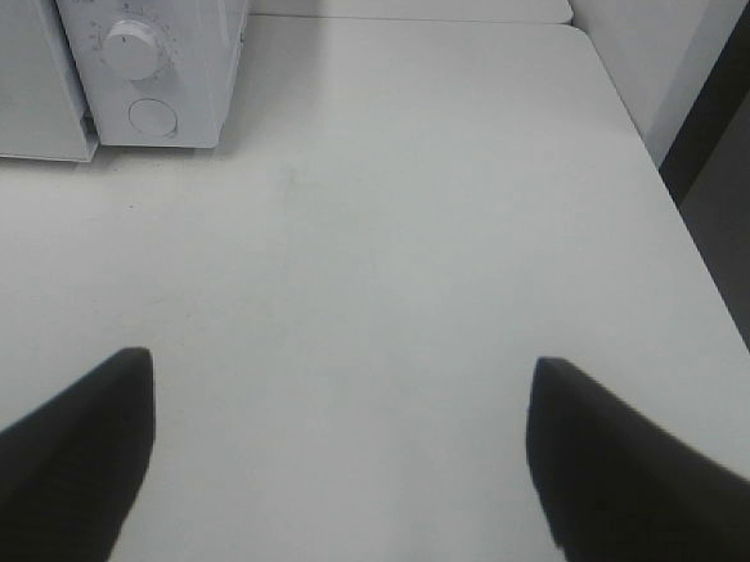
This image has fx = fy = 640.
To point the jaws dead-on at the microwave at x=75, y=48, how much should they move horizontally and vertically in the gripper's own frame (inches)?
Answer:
left by 7.1 inches; up by 1.4 inches
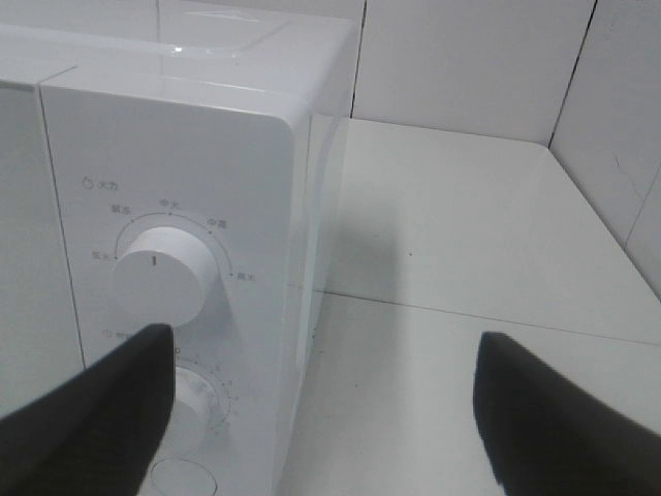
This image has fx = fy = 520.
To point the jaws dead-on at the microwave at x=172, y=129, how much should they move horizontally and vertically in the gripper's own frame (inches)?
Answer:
left by 2.3 inches; up by 1.8 inches
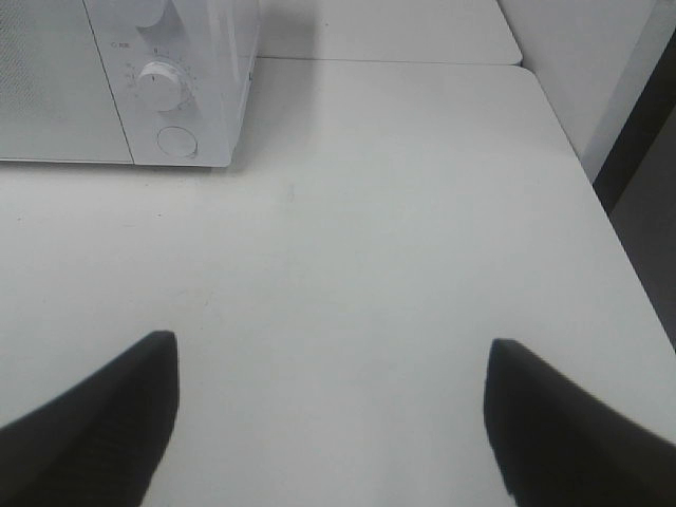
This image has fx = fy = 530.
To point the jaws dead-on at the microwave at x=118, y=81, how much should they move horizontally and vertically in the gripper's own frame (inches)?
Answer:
left by 6.9 inches; up by 1.5 inches
